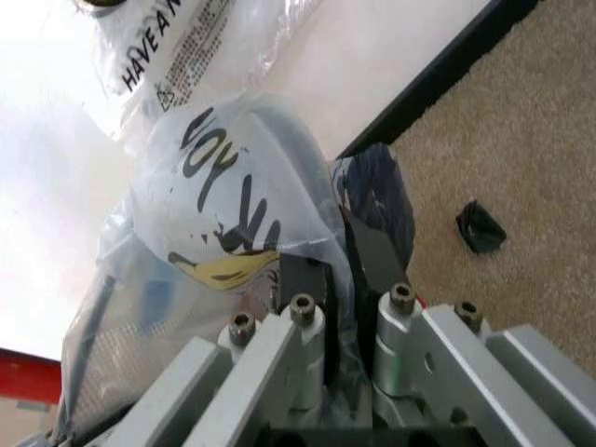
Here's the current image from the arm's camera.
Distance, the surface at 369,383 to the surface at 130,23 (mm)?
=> 350 mm
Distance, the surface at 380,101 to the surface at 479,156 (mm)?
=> 148 mm
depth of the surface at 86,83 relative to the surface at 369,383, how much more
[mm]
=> 245 mm
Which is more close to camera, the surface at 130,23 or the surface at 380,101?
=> the surface at 130,23
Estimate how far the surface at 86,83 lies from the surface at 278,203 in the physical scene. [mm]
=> 355 mm
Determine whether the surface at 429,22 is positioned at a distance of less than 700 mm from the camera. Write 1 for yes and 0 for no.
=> 1
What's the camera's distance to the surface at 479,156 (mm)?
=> 392 mm
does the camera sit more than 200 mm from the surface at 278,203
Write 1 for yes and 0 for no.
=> 0
